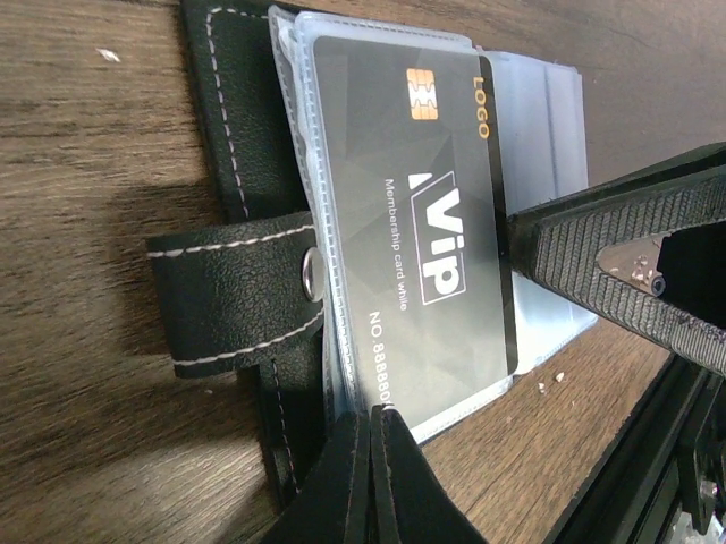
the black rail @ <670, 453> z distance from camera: 28cm
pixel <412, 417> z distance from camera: 10cm
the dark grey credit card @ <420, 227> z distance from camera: 10cm
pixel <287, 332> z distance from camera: 7cm
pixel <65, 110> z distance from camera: 7cm
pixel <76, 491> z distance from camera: 7cm
